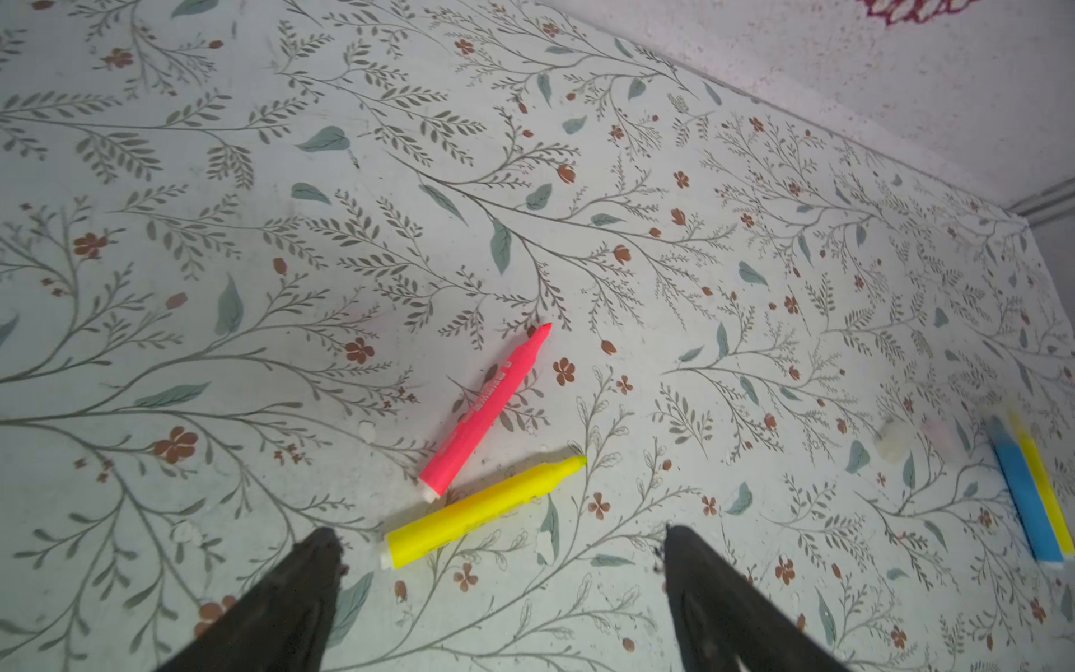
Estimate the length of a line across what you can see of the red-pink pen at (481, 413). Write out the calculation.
Real span: about 11.7 cm
Opposite edges: (424, 495), (545, 324)
Span in pixels = sqrt((545 - 424)^2 + (495 - 324)^2) = 209 px
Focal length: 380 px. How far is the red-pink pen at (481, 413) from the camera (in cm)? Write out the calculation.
Distance from the camera = focal length * real span / span in pixels = 380 * 11.7 / 209 = 21.3 cm
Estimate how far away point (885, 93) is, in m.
0.444
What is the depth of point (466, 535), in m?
0.203
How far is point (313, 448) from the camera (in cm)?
19.4
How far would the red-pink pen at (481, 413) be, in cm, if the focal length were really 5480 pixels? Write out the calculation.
Distance from the camera = focal length * real span / span in pixels = 5480 * 11.7 / 209 = 306.8 cm
